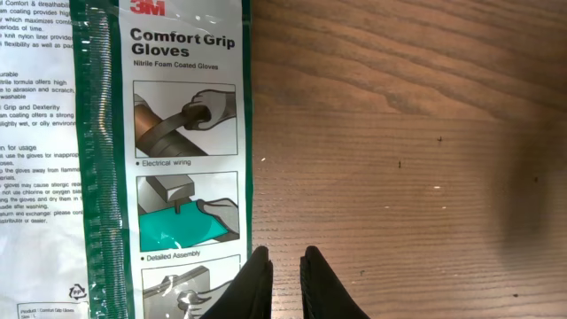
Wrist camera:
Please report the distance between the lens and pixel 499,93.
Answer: about 22.3 centimeters
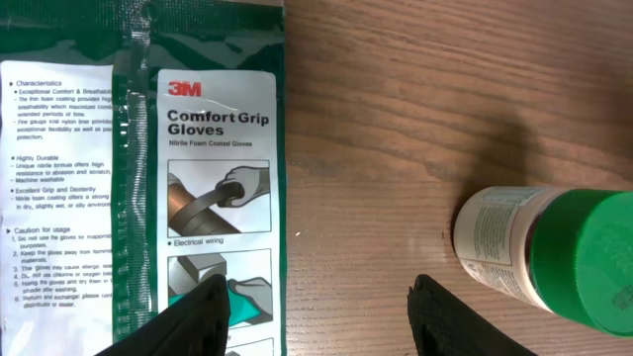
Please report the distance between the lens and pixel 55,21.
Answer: about 15.7 centimeters
